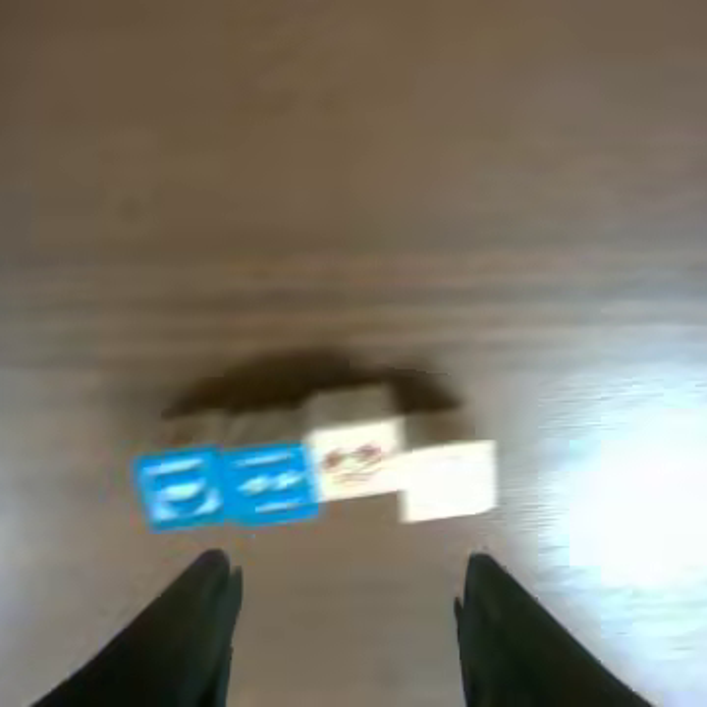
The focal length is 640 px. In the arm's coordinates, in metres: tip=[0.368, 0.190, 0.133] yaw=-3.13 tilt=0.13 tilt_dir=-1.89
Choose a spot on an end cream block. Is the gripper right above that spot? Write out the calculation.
End cream block: pixel (448, 482)
Going straight down, the gripper lands at: (329, 326)
Error right in the picture ≈ 0.040 m
Error up in the picture ≈ -0.048 m
Picture right, in the arm's axes = (cos(yaw), sin(yaw)) = (cos(-3.13), sin(-3.13)) = (-1.000, -0.012)
Picture up, in the arm's axes = (-sin(yaw), cos(yaw)) = (0.012, -1.000)
Move = error right × picture right + error up × picture up = 0.040 × (-1.000, -0.012) + (-0.048) × (0.012, -1.000) = (-0.041, 0.048) m
Goal = tip + move = (0.368, 0.190) + (-0.041, 0.048) = (0.327, 0.238) m
Distance to move = √((-0.041)² + 0.048²) = 0.063 m
Lined up (within 0.02 m)? 0.063 ≥ 0.02, so no
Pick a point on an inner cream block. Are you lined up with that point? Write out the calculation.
Inner cream block: pixel (354, 466)
Going straight down, the gripper lands at: (329, 326)
Error right in the picture ≈ 0.008 m
Error up in the picture ≈ -0.041 m
Picture right, in the arm's axes = (cos(yaw), sin(yaw)) = (cos(-3.13), sin(-3.13)) = (-1.000, -0.012)
Picture up, in the arm's axes = (-sin(yaw), cos(yaw)) = (0.012, -1.000)
Move = error right × picture right + error up × picture up = 0.008 × (-1.000, -0.012) + (-0.041) × (0.012, -1.000) = (-0.008, 0.041) m
Goal = tip + move = (0.368, 0.190) + (-0.008, 0.041) = (0.360, 0.231) m
Distance to move = √((-0.008)² + 0.041²) = 0.042 m
Lined up (within 0.02 m)? 0.042 ≥ 0.02, so no
